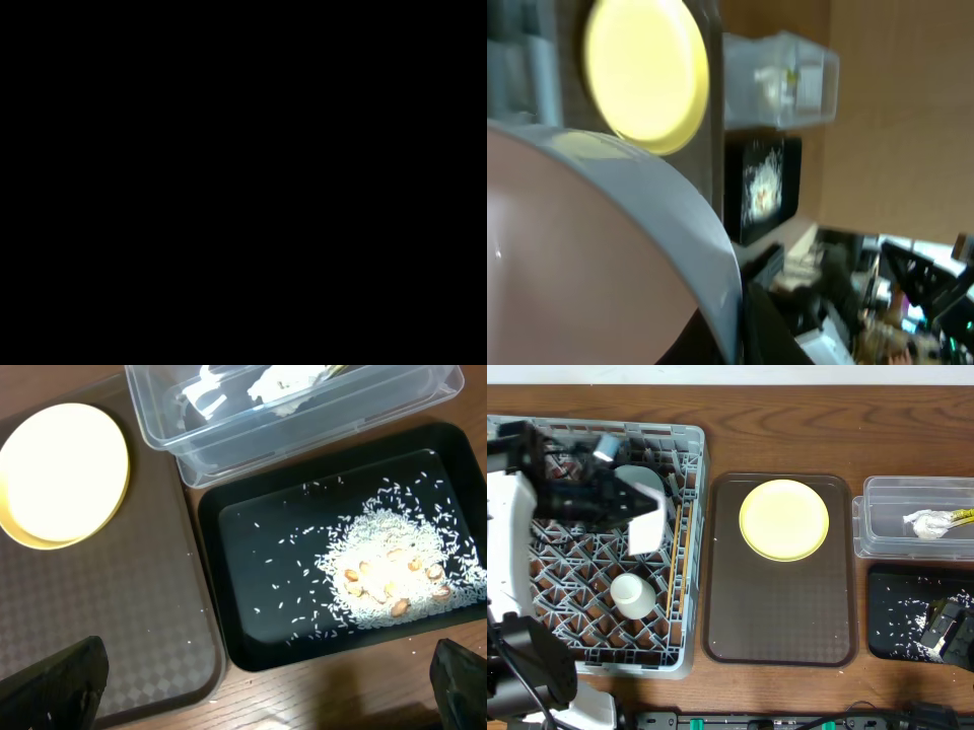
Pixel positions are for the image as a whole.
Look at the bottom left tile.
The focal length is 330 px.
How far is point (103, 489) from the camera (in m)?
0.394
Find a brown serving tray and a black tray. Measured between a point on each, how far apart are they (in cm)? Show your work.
Brown serving tray: pixel (96, 609), depth ≈ 37.6 cm
Black tray: pixel (248, 639), depth ≈ 34.2 cm
Gap in the image plane ≈ 17.7 cm
Depth gap = 37.6 − 34.2 = 3.4 cm
Total distance = √(gap in the image plane² + depth gap²) = √(17.7² + 3.4²) = 18.0 cm
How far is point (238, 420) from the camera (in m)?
0.284
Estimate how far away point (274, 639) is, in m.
0.338
